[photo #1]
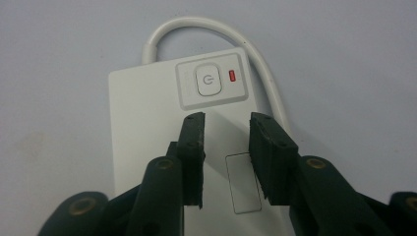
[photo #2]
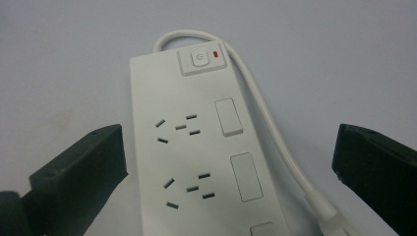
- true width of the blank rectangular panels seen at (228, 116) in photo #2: 0.014 meters.
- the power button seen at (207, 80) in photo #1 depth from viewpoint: 0.120 meters.
